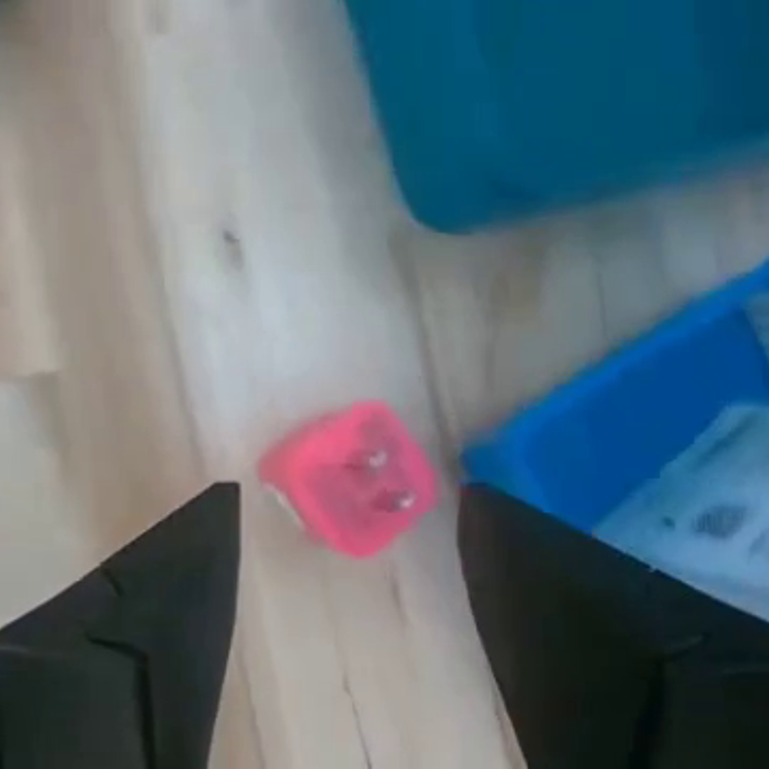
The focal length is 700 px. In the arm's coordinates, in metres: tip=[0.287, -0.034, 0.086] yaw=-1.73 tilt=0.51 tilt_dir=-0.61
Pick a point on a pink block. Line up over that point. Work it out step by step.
Pink block: at (347, 479)
Going straight down, the gripper lands at: (241, 484)
Offset right in the image ≈ 0.020 m
Offset up in the image ≈ 0.002 m
Image right, in the arm's axes = (cos(yaw), sin(yaw)) = (cos(-1.73), sin(-1.73)) = (-0.159, -0.987)
Image up, in the arm's axes = (-sin(yaw), cos(yaw)) = (0.987, -0.159)
Move = offset right * image right + offset up * image up = 0.020 * (-0.159, -0.987) + 0.002 * (0.987, -0.159) = (-0.001, -0.020) m
New position = tip + move = (0.287, -0.034) + (-0.001, -0.020) = (0.286, -0.054) m
Distance to move = sqrt((-0.001)^2 + (-0.020)^2) = 0.02002 m
Lined up already (within 0.02 m)? 0.02002 >= 0.02, so no
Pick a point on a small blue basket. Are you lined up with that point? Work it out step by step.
Small blue basket: at (669, 406)
Going straight down, the gripper lands at: (241, 484)
Offset right in the image ≈ 0.152 m
Offset up in the image ≈ 0.025 m
Image right, in the arm's axes = (cos(yaw), sin(yaw)) = (cos(-1.73), sin(-1.73)) = (-0.159, -0.987)
Image up, in the arm's axes = (-sin(yaw), cos(yaw)) = (0.987, -0.159)
Move = offset right * image right + offset up * image up = 0.152 * (-0.159, -0.987) + 0.025 * (0.987, -0.159) = (0.001, -0.154) m
New position = tip + move = (0.287, -0.034) + (0.001, -0.154) = (0.288, -0.188) m
Distance to move = sqrt(0.001^2 + (-0.154)^2) = 0.154 m
Lined up (within 0.02 m)? 0.154 >= 0.02, so no
